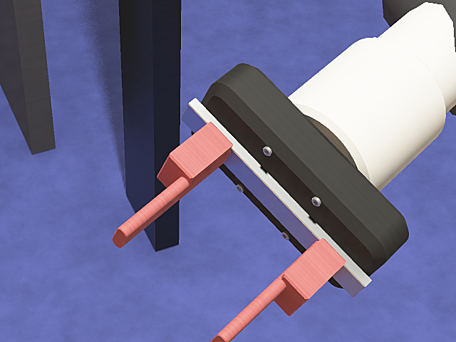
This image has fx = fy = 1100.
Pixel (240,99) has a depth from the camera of 53 cm.
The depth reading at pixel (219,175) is 182 cm.
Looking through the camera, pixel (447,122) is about 193 cm away.
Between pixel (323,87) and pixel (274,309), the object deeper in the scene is pixel (274,309).
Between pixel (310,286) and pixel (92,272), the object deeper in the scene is pixel (92,272).
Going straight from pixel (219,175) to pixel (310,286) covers 130 cm.
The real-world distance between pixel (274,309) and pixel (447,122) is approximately 53 cm.
